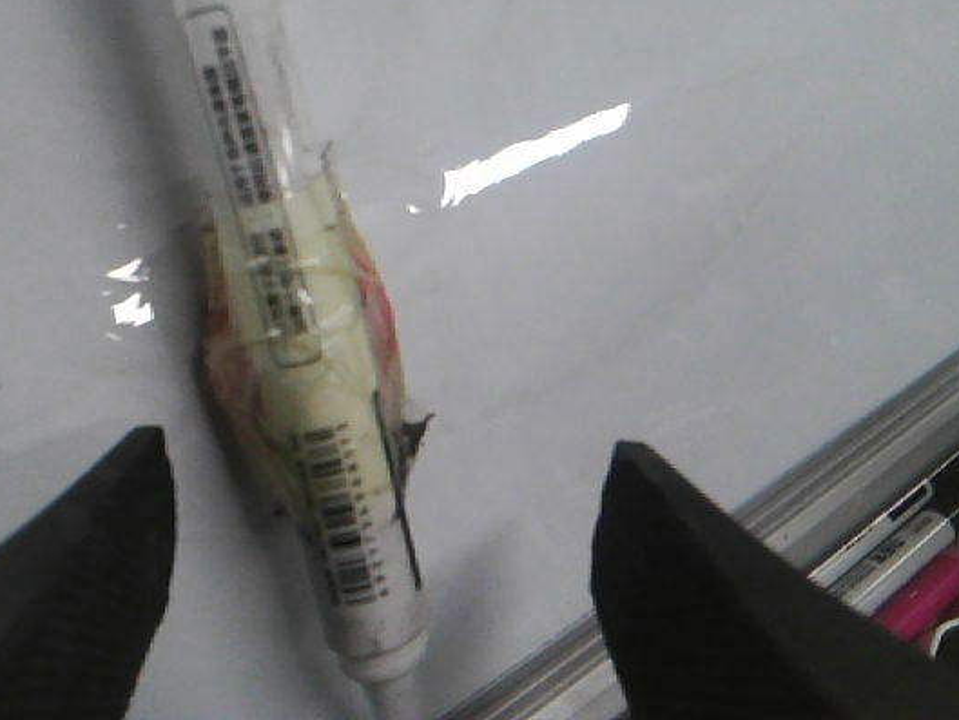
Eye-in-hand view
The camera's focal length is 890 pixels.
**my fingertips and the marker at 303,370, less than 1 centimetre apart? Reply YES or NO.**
NO

